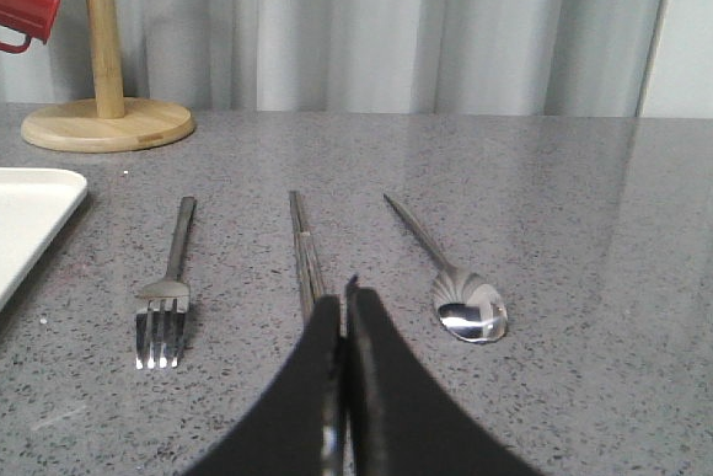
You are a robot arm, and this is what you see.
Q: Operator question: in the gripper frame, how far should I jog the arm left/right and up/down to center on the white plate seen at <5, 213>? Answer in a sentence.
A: Shift 0.219 m to the left and 0.093 m down.
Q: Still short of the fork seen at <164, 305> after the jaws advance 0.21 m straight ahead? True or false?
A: false
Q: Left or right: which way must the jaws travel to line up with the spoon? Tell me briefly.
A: Right.
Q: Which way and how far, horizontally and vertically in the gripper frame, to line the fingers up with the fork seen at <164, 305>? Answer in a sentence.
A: The sideways and vertical offset from the gripper's axis to the fork seen at <164, 305> is 0.086 m to the left and 0.089 m down.
